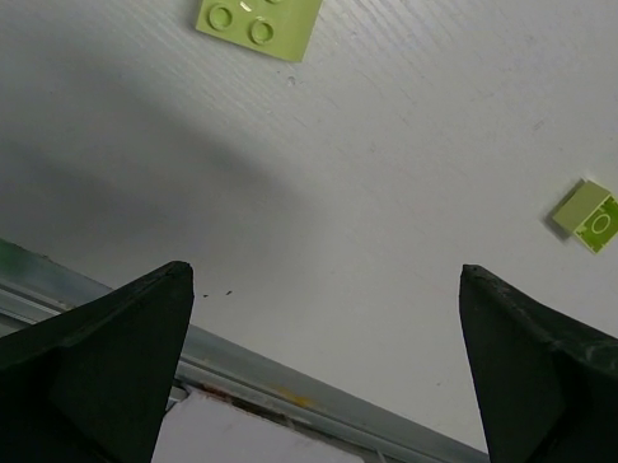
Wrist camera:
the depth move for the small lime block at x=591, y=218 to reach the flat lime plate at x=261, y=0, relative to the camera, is closer
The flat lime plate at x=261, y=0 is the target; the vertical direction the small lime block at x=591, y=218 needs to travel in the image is up.
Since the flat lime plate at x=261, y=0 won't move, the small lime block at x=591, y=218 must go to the left in the image to meet it.
